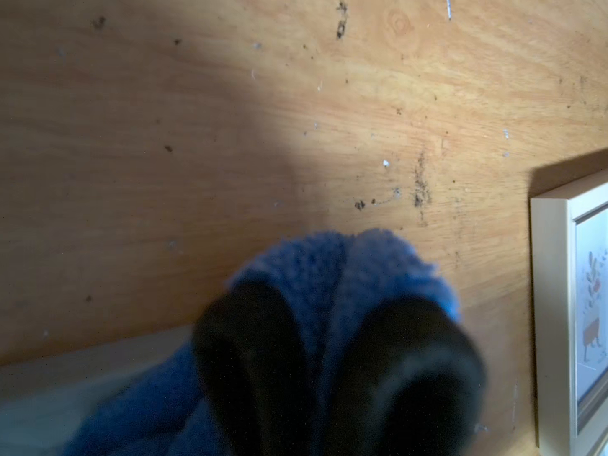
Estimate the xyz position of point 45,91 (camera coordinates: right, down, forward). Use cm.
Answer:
(-6.6, -3.3, 7.7)

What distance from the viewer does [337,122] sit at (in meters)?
0.111

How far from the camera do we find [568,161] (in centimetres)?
18.9

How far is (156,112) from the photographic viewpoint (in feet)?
0.285

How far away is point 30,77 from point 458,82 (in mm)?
161

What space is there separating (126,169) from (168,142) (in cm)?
1.4

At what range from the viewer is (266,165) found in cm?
10.2

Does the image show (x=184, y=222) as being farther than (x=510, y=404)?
No

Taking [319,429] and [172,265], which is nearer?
[319,429]

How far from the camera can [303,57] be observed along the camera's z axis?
10.2cm

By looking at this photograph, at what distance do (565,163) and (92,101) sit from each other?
0.268 metres

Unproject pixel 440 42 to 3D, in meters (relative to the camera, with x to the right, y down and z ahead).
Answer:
(0.065, -0.082, 0.128)

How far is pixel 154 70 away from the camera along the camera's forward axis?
85 mm

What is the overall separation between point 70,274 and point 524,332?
252 millimetres

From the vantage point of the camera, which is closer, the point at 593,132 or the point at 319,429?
the point at 319,429

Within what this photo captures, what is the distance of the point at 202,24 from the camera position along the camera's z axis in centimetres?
8.8

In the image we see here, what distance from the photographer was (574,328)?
17.8cm
